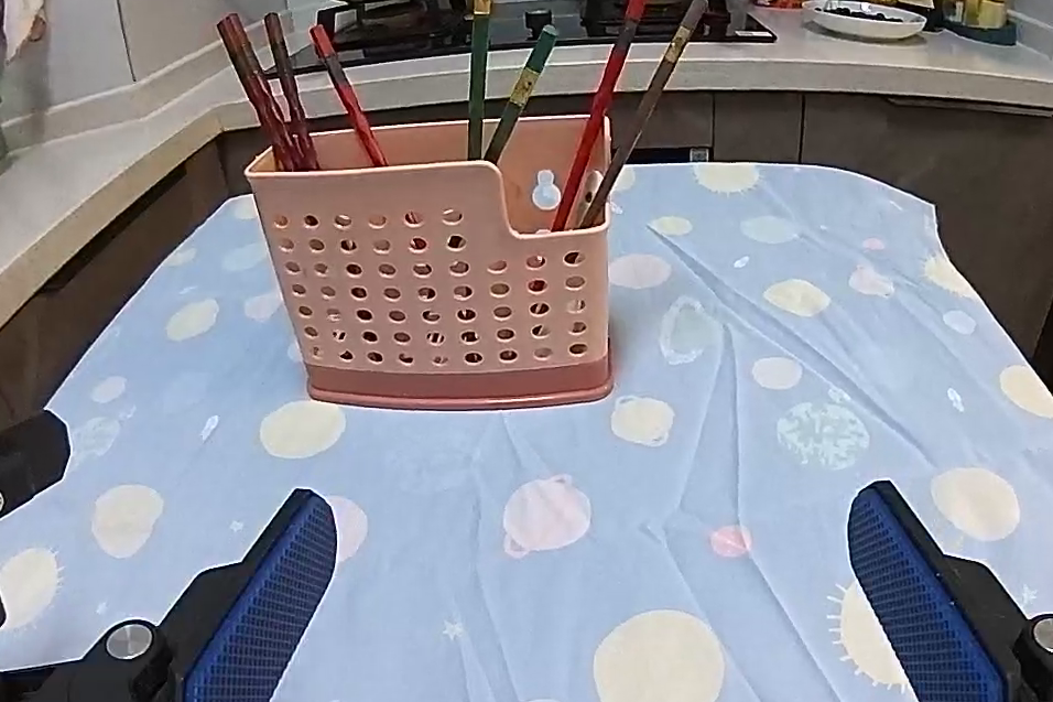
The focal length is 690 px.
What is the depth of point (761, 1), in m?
1.16
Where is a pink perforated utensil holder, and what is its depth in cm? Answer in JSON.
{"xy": [427, 284], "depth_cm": 34.0}
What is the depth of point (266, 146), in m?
0.86
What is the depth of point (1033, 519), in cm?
28.6
